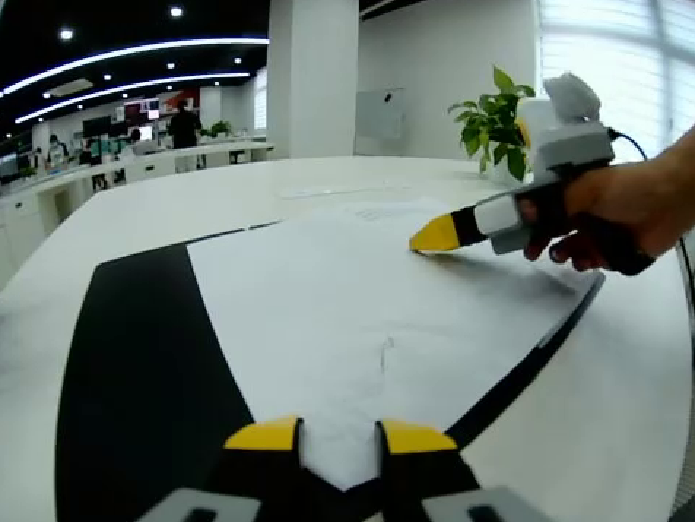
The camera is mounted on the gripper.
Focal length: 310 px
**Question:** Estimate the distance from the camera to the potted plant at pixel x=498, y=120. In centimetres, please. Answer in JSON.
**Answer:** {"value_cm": 76.1}

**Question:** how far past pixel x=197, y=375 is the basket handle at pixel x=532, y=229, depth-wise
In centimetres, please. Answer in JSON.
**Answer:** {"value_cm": null}

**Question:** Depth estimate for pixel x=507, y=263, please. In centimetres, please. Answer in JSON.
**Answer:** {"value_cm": 25.8}

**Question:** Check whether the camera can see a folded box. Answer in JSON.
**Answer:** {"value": false}

